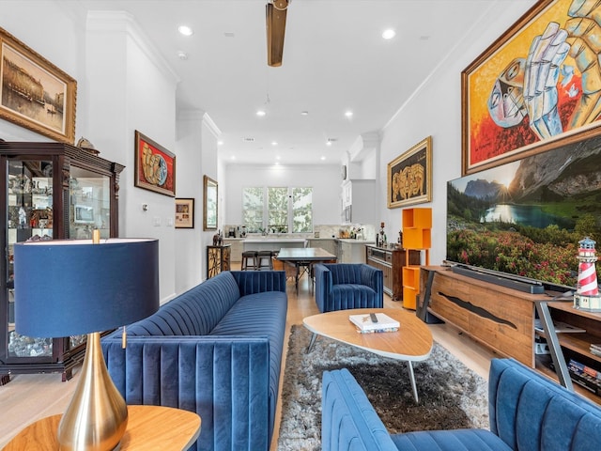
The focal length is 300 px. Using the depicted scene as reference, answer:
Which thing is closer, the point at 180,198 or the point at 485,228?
the point at 485,228

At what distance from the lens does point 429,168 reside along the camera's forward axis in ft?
14.5

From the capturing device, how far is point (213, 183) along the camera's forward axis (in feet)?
21.9

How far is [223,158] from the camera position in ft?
30.2

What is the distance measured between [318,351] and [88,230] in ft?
8.21

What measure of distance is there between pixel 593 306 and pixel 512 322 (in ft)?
1.96

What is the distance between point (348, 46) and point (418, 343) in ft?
11.3

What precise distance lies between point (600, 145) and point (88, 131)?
4.51 m

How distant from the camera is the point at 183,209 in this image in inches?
224

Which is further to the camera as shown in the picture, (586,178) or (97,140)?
(97,140)

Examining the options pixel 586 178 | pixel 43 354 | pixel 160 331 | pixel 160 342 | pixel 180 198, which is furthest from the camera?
pixel 180 198

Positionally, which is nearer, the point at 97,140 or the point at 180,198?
the point at 97,140

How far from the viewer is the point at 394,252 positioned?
496 cm

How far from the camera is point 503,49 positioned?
2.92m

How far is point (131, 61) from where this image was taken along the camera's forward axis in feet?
11.2

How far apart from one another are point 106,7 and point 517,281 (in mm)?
4775

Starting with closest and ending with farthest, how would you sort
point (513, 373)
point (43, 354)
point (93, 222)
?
1. point (513, 373)
2. point (43, 354)
3. point (93, 222)

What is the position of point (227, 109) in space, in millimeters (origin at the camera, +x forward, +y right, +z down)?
(5641, -1377, -2195)

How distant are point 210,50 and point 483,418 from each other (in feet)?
14.9

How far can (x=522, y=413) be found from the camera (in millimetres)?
1074

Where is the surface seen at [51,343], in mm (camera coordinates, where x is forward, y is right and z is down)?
(2424, -2027, 958)

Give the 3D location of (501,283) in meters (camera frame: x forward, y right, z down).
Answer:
(2.58, 1.74, 0.50)

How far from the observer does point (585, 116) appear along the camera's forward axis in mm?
2115
